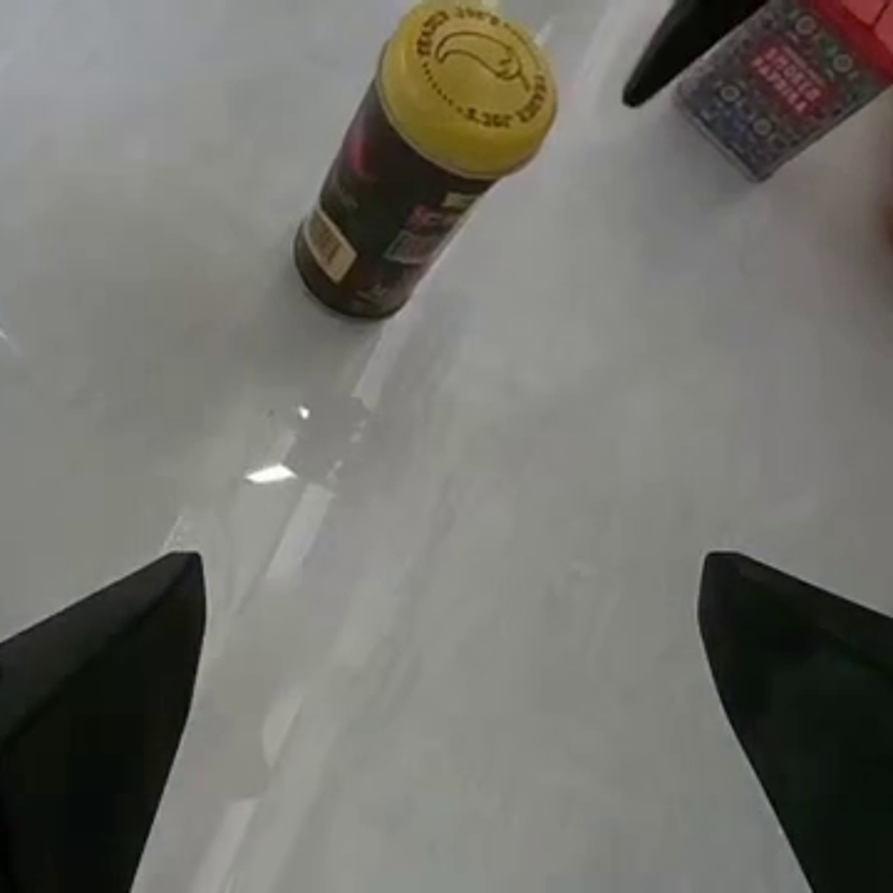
how much further does the gripper need to advance to be level with the yellow-lidded spice jar at (x=450, y=125)

Approx. 11.9 cm

In image space from the wrist cam, does the gripper go up or down toward the yellow-lidded spice jar at (x=450, y=125)?

Up

